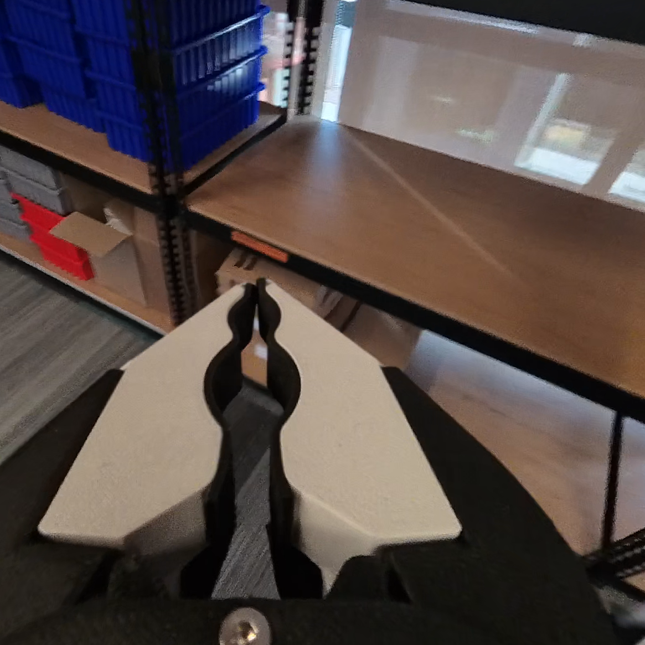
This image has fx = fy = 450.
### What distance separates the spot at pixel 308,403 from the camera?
8.7cm

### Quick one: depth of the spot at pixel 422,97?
124.9cm

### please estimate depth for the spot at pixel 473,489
7.4cm

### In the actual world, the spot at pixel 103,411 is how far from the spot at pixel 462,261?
98.5cm

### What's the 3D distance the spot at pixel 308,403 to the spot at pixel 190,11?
106.4cm

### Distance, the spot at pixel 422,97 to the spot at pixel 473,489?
134.9cm

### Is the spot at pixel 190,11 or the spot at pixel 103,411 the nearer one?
the spot at pixel 103,411

